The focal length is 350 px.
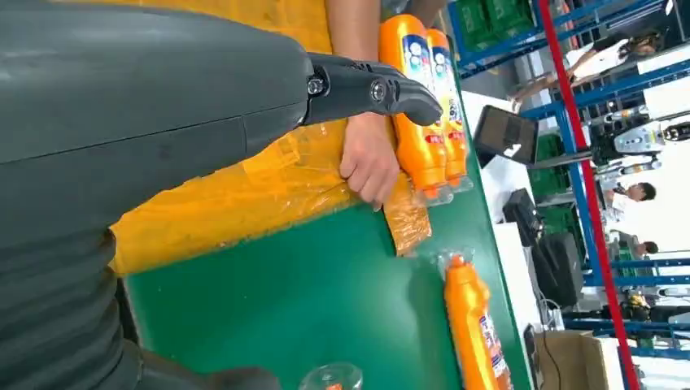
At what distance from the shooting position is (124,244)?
24.8cm

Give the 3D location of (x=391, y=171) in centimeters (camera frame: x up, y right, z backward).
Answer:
(3.4, 5.3, -45.5)

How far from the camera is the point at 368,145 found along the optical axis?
1.425 ft

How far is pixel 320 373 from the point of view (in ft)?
1.16

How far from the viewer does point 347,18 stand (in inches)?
17.71

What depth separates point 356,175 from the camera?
0.43 metres

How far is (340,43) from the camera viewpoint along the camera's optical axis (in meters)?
0.46

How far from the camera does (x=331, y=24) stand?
459 mm

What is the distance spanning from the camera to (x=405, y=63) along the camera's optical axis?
0.52 meters

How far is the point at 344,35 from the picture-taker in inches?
17.86
